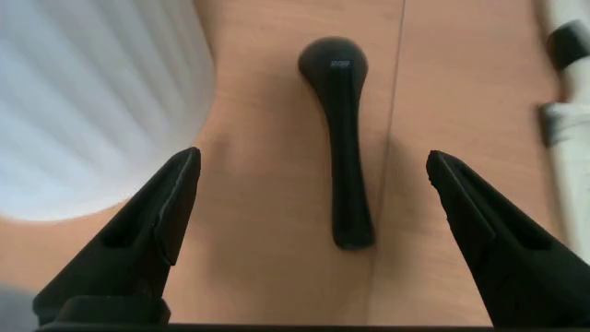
How far off is the point at (406, 103) from whoever took this picture (mm)? Roughly is fine. Digits only.
222
I'd like to know which is nearer the camera: the point at (408, 289) or the black spoon @ (340, 138).
point at (408, 289)
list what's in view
black spoon-like object, white rounded object, two black gripper fingers, white and black item at right edge
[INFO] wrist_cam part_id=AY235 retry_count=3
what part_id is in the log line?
The part_id is AY235.
Give the depth of the point at (422, 70) relative to the camera. Measure in mm. Roughly is fine. Digits only.
239
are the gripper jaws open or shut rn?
The jaws are open.
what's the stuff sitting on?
brown, wood-like surface
